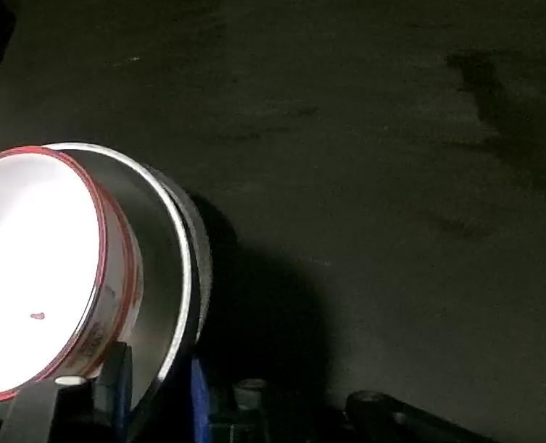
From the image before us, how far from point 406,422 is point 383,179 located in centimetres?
20.4

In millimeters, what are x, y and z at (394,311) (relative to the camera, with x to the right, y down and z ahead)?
(56, 40, 236)

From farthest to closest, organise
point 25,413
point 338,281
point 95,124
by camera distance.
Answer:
point 95,124, point 338,281, point 25,413

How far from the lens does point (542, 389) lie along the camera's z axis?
0.20 metres

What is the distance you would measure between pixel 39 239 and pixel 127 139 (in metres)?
0.18

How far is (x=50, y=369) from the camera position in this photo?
0.441 ft

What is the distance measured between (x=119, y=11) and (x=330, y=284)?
0.32m

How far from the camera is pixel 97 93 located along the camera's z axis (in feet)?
1.23

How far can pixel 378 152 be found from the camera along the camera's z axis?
285mm

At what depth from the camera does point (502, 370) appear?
20.9 cm

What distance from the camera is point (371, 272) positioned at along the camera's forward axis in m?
0.25

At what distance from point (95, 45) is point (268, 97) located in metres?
0.18

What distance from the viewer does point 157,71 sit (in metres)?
0.37

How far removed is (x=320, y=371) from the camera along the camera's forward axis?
0.23 meters

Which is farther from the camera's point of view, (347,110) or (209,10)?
(209,10)

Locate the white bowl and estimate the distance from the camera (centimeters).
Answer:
(6, 286), 16.8 centimeters

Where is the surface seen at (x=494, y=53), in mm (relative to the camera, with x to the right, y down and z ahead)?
(142, -103, 305)

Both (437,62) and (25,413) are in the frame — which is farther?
(437,62)

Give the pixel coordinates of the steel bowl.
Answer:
(162,250)
